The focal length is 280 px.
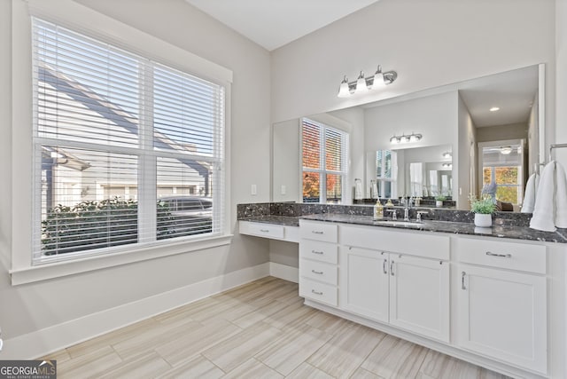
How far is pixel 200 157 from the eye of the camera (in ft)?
9.34

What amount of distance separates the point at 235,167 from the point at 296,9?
1.75 metres

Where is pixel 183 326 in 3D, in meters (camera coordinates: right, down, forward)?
(-0.83, 1.14, 2.30)

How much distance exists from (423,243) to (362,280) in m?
0.58

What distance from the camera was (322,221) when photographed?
2.49 metres

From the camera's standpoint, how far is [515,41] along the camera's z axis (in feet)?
6.65

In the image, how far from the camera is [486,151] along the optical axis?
223cm

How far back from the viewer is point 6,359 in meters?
1.74

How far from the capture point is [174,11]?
2.60 meters

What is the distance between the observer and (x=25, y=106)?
5.92ft

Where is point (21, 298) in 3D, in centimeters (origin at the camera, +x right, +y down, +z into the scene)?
(-171, 71, 181)

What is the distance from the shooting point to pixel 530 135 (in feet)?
6.71

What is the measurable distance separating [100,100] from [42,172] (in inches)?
26.4

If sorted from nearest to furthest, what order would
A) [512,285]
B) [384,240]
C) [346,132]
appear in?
[512,285] < [384,240] < [346,132]

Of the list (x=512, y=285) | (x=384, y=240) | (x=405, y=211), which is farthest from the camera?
(x=405, y=211)

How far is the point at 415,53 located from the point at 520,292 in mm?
2015

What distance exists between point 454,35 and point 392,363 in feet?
8.30

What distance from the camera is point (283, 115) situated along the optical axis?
138 inches

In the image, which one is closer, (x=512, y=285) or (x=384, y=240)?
(x=512, y=285)

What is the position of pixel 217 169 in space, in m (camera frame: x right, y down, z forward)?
(-0.72, -0.21, 3.03)

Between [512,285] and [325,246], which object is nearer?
[512,285]

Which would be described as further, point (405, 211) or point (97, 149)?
point (405, 211)

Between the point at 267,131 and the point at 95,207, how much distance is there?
6.88ft
